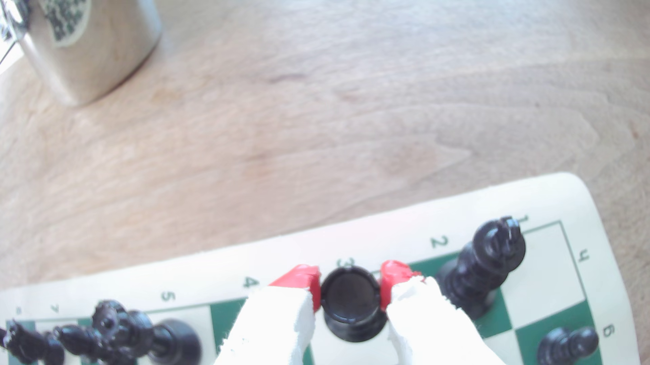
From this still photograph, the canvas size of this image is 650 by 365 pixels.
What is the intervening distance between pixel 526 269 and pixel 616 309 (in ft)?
0.171

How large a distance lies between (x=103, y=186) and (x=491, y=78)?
0.699 feet

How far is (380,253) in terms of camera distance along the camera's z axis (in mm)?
159

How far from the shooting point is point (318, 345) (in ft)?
0.468

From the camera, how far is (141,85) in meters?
0.221

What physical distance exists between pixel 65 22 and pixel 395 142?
0.203 meters

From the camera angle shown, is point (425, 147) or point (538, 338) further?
point (425, 147)

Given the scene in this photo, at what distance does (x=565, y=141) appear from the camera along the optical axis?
0.588ft

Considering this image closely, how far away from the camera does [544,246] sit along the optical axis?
0.503ft

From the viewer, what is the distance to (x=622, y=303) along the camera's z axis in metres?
0.135

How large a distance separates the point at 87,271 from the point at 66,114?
12.6cm

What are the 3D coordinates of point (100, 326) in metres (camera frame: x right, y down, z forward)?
(-0.072, 0.041, 0.098)

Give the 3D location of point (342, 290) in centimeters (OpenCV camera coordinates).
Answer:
(0.0, 2.9, 11.8)

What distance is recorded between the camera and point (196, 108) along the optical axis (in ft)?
0.677

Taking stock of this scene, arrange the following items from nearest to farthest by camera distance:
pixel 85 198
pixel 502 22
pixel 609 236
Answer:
pixel 609 236 < pixel 85 198 < pixel 502 22

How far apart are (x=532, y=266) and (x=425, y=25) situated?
152 mm

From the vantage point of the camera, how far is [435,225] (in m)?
0.163

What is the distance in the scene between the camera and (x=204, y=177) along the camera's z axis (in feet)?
0.601

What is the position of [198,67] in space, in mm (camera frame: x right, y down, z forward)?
(-84, -73, 223)

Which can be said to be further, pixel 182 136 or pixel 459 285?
pixel 182 136

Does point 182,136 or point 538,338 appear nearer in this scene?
point 538,338

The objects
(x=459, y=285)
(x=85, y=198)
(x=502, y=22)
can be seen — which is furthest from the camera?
(x=502, y=22)

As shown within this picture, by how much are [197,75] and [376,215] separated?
134 millimetres
